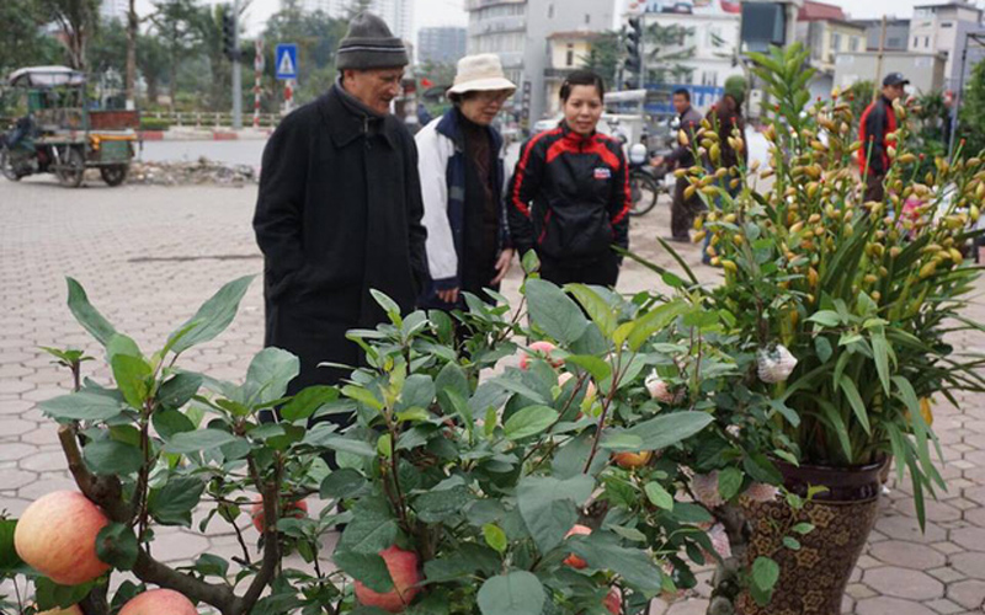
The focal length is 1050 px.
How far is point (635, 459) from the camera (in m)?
1.495
